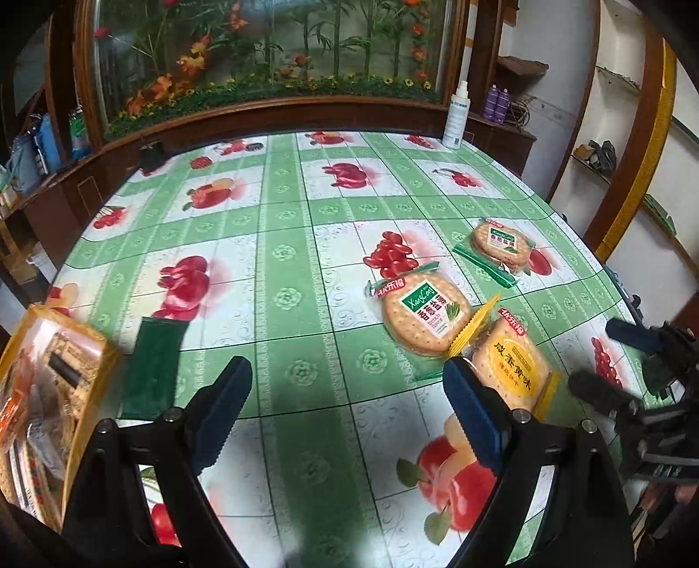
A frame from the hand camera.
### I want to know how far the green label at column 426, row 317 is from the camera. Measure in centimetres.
19.2 cm

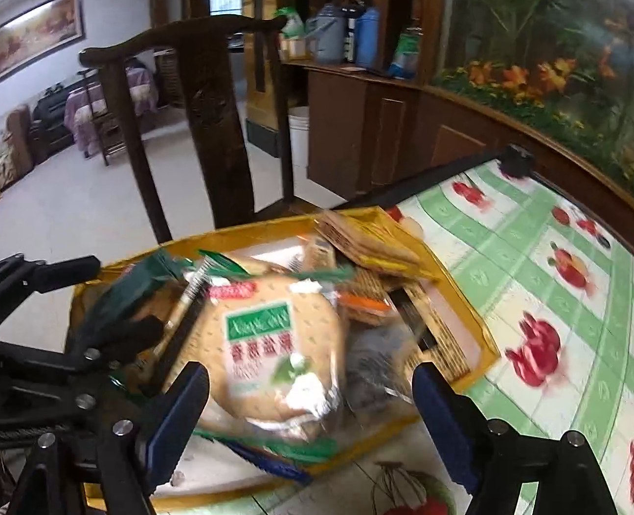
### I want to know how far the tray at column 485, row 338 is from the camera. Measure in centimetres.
18.4 cm

